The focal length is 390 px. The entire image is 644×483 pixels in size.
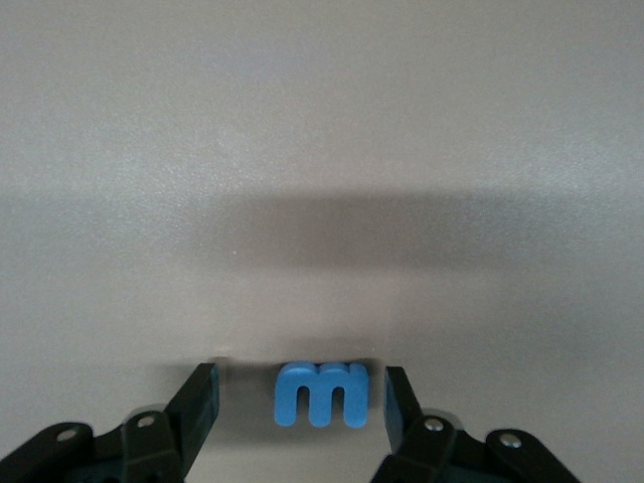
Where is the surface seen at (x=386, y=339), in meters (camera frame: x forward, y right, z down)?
(0.159, 0.025, 0.038)

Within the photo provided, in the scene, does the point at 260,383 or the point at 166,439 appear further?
the point at 260,383

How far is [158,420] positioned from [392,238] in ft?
0.336

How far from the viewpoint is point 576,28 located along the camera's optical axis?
149 millimetres

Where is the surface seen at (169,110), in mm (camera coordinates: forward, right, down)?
(147, -59, -51)

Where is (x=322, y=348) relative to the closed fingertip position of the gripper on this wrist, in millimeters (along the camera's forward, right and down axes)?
(-6, 9, -20)

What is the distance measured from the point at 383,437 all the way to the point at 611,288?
0.372ft

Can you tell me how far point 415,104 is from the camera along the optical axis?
5.90 inches

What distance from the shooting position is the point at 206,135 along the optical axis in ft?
0.486

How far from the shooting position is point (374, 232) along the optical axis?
0.507 feet

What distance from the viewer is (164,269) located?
0.153m

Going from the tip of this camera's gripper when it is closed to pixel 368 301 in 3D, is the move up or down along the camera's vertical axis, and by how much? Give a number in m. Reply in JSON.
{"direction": "up", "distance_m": 0.040}

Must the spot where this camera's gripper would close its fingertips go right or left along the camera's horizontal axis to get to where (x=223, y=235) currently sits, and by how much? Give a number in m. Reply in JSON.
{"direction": "left", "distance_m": 0.029}

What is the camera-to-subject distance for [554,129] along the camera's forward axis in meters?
0.153

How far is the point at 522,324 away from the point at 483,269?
2.9 cm

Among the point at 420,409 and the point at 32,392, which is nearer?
the point at 420,409

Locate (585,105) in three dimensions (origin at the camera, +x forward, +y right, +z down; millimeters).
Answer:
(152, 102, -55)

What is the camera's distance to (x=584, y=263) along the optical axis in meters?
0.159

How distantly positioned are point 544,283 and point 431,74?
3.76 inches

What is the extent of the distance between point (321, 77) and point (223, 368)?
121 mm

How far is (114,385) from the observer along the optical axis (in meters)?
0.157

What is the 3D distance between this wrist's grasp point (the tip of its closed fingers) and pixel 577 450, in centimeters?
12.2

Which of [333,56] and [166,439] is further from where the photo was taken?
[333,56]

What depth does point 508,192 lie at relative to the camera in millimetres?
155

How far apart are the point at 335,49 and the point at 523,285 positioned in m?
0.119
